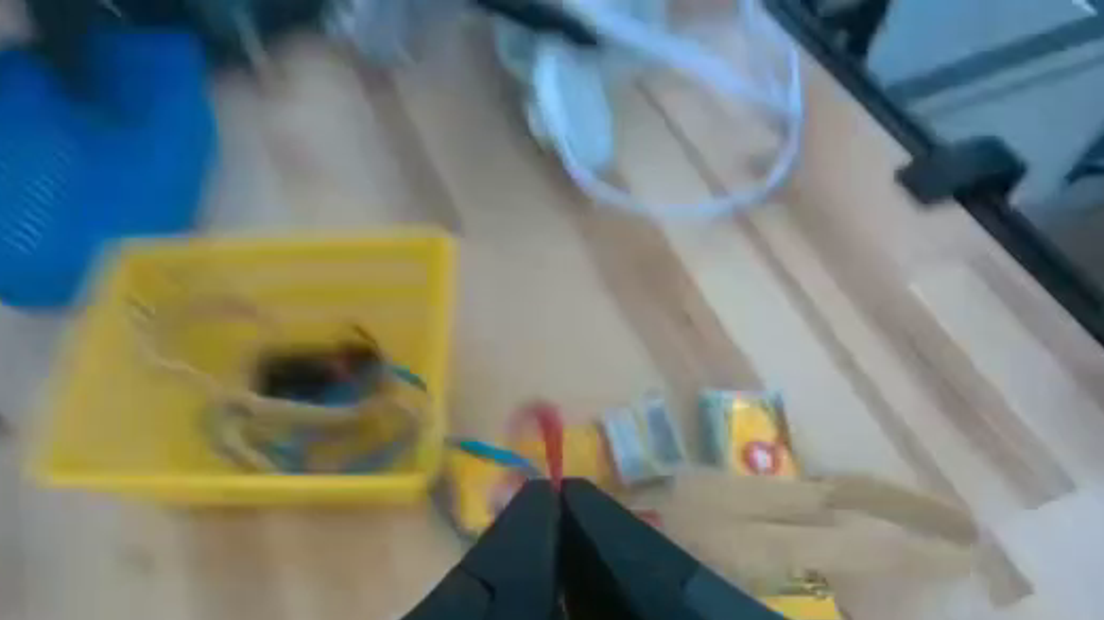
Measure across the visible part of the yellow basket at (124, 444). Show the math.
True span ≈ 15.4 cm
Edges: (60, 367), (446, 367)
Span in the image = 446 - 60 = 386 px
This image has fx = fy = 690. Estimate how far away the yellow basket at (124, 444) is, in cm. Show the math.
Distance = focal length * true span / span in the image = 690 * 15.4 / 386 = 27.5 cm
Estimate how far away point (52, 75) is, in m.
0.39
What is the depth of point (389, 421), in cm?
30.1
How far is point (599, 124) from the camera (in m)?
0.36
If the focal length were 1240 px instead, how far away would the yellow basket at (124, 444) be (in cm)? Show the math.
Distance = focal length * true span / span in the image = 1240 * 15.4 / 386 = 49.5 cm
